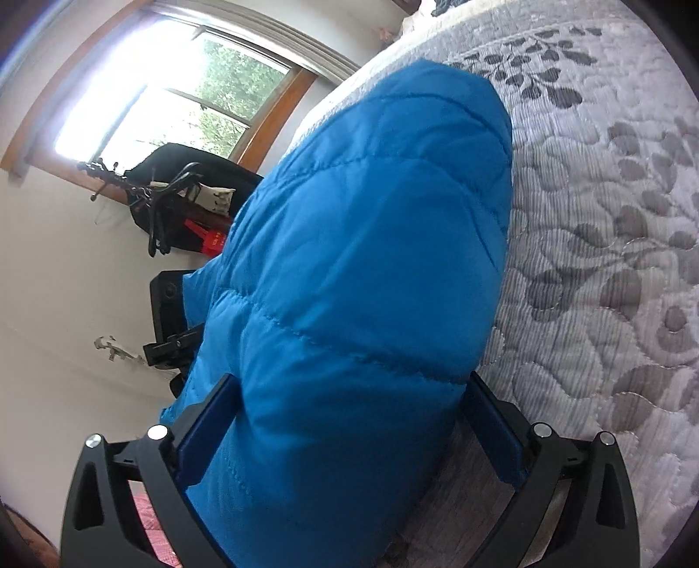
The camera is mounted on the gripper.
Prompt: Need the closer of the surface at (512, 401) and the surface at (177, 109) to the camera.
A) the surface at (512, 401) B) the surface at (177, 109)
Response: A

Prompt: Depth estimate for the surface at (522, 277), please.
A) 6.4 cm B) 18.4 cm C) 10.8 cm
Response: C

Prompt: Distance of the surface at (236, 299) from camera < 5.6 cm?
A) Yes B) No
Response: B

